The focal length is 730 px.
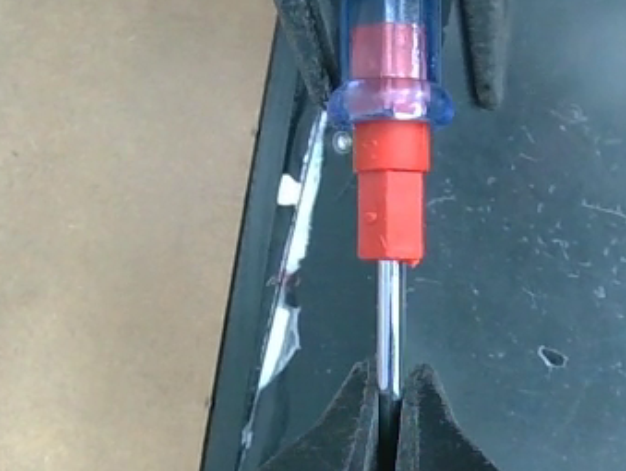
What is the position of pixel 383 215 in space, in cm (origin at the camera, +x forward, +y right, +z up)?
(11.6, 1.1, 0.3)

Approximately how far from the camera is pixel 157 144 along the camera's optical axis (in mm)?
348

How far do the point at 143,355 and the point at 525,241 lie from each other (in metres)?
0.25

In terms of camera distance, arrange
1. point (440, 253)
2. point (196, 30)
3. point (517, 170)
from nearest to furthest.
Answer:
point (196, 30)
point (440, 253)
point (517, 170)

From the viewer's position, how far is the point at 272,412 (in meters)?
0.36

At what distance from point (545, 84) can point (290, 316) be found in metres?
0.25

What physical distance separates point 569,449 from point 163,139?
320mm

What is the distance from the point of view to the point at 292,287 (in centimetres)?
37.7

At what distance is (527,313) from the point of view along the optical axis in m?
0.45

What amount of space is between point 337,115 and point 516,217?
0.36 metres

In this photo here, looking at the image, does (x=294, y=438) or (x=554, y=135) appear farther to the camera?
(x=554, y=135)

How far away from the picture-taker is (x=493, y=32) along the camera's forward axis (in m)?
0.11

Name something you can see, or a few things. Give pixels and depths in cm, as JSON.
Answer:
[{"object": "red collar", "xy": [390, 196], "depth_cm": 11.5}, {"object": "panel", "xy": [19, 169], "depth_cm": 32.1}]

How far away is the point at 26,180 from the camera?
0.32 meters

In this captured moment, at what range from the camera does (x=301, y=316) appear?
1.238 ft

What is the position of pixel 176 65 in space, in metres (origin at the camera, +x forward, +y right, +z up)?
(0.358, -0.062, 0.079)

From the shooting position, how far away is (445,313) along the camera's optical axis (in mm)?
421
